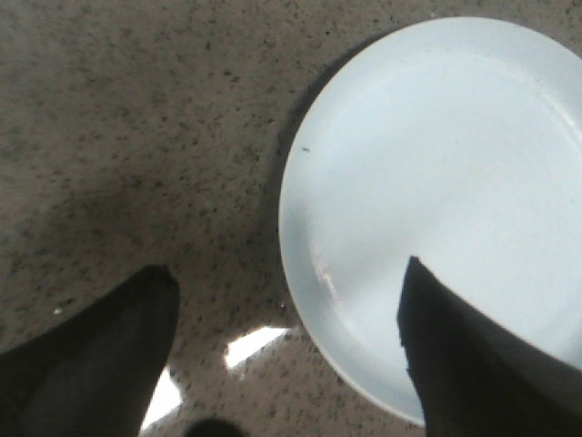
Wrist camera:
How far is point column 69, row 24 from me, looking through this camera in centimeters? Format: JSON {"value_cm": 18.8}
How far is point column 419, row 366 from me, looking through this camera in centimeters? Format: JSON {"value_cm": 10.4}
How far is point column 98, row 19 from me, looking through this camera in centimeters? Format: JSON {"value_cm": 19.0}
How far is point column 263, row 200 from me, looking through this camera in centimeters? Format: JSON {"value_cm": 19.9}
How far is point column 343, row 134 from me, looking through this camera in centimeters? Format: JSON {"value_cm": 20.0}
How far is point column 191, row 401 from me, looking through this camera in centimeters? Format: JSON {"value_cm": 18.9}
I need the actual distance from point column 229, row 45 to point column 343, row 134, not the on-screen one. Use centimeters. Format: JSON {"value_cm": 6.4}
How far off is point column 263, row 200 from point column 98, row 19 in centimeters? Format: JSON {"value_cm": 10.3}
